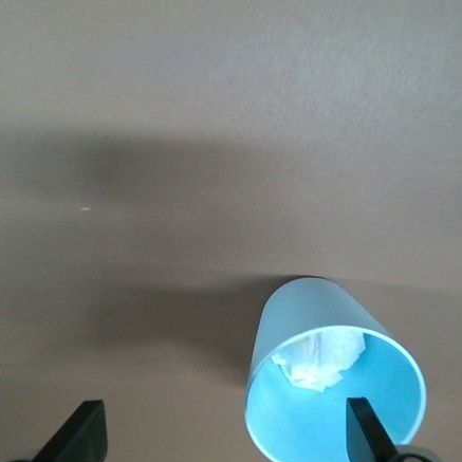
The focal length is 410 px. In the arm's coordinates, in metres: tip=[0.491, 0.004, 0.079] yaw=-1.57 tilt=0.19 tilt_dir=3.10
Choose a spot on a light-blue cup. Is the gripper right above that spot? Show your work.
Light-blue cup: pixel (295, 423)
Spot straight below the gripper: (235, 311)
Offset right in the picture: about 0.031 m
Offset up in the picture: about -0.037 m
Picture right, in the arm's axes = (cos(yaw), sin(yaw)) = (cos(-1.57), sin(-1.57)) = (0.001, -1.000)
Picture up, in the arm's axes = (-sin(yaw), cos(yaw)) = (1.000, 0.001)
Move = offset right * picture right + offset up * picture up = 0.031 * (0.001, -1.000) + (-0.037) * (1.000, 0.001) = (-0.037, -0.031) m
Target = tip + move = (0.491, 0.004) + (-0.037, -0.031) = (0.454, -0.027) m
Distance to move = sqrt((-0.037)^2 + (-0.031)^2) = 0.048 m
Lined up (within 0.02 m)? 0.048 >= 0.02, so no
